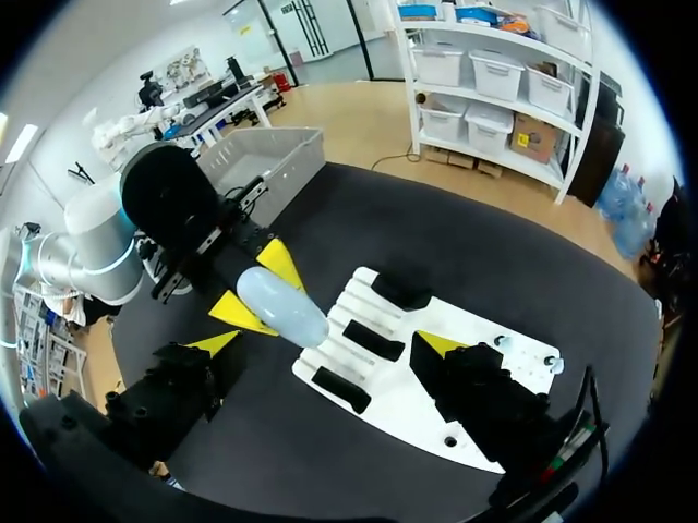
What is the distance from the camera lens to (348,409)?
20.7 cm

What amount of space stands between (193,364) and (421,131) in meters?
1.780

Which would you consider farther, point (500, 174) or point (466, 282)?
point (500, 174)

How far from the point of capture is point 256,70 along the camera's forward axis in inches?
135.50

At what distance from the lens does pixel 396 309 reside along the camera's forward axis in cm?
25.2

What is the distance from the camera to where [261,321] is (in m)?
0.124

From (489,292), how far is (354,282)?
171 millimetres

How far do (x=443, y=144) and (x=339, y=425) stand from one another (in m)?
1.642

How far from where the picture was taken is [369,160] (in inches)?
64.88

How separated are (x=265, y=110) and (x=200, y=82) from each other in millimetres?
1727

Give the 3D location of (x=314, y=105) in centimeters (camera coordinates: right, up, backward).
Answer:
(-27.8, 201.3, -263.3)

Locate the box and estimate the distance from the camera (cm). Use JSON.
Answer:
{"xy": [263, 163], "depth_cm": 53.4}

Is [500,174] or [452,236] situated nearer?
[452,236]

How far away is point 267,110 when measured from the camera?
9.823 feet

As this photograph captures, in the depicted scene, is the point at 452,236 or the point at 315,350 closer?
the point at 315,350

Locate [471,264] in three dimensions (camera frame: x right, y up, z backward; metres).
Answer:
(0.176, -0.013, -0.261)

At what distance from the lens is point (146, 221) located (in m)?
0.124

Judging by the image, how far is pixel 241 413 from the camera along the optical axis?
22.6cm
